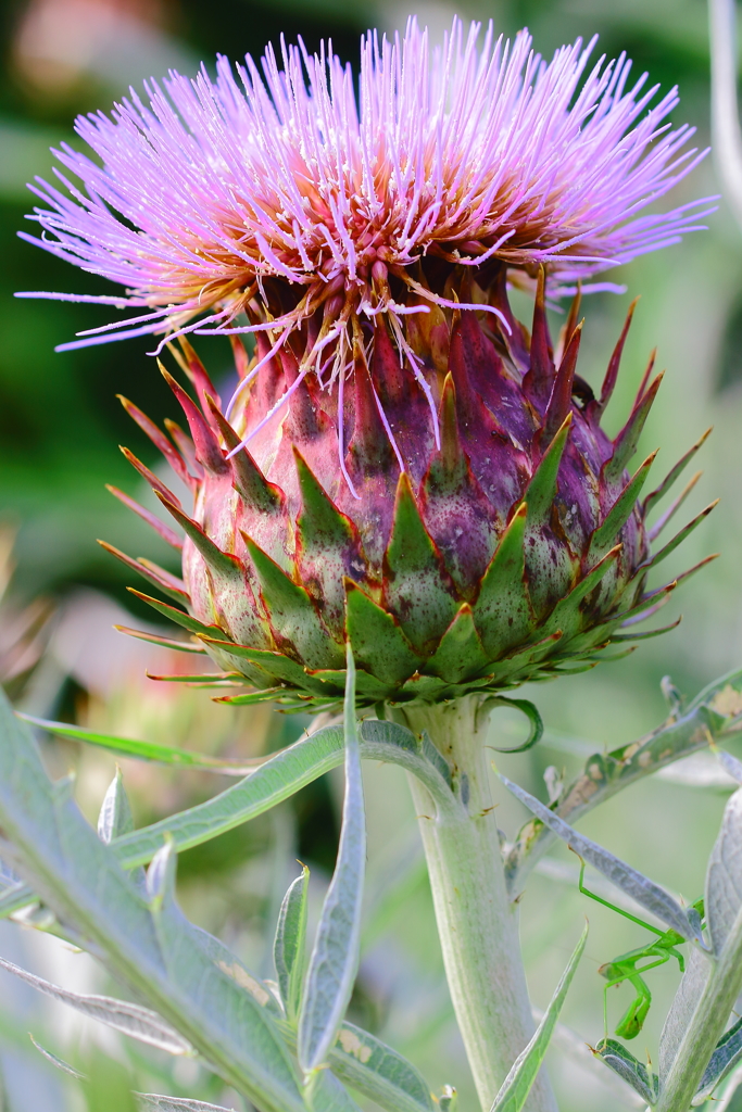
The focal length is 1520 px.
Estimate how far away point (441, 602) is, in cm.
15.2
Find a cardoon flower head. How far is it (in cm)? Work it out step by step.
Location: (387, 355)
Endpoints: (337, 60), (437, 699)
Span in the image = √((437 - 337)² + (699 - 60)²) = 647 px
True span ≈ 7.0 cm
Distance from the camera = focal length × true span / span in the image = 1520 × 7.0 / 647 = 16.4 cm
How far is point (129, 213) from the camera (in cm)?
17.2
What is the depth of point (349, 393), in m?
0.162
